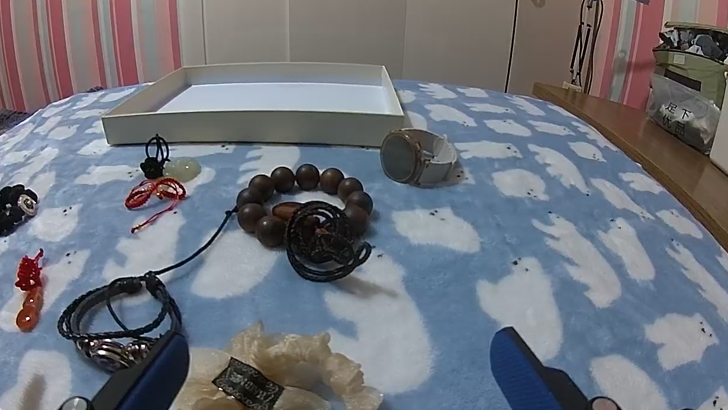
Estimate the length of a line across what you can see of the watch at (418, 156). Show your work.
True size ≈ 6.5 cm
Opposite edges: (380, 151), (456, 162)
Size in pixels = sqrt((456 - 380)^2 + (162 - 151)^2) = 77 px
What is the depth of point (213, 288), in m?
0.188
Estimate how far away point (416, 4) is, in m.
1.061
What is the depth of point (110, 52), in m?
1.634
